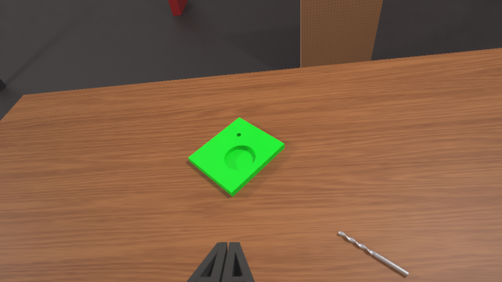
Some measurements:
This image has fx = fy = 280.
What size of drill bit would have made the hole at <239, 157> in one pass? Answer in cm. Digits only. 3.9
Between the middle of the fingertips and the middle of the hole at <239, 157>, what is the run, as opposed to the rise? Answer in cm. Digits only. 17.9
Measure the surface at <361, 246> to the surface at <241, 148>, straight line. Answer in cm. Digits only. 17.8
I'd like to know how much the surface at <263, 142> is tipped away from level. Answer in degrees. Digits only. 0
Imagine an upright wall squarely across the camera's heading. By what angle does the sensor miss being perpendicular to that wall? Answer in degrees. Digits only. 43
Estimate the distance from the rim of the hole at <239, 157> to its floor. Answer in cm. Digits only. 0.7
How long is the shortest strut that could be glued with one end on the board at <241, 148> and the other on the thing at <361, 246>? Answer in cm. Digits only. 11.2
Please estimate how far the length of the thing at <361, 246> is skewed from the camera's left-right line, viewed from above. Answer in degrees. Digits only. 40
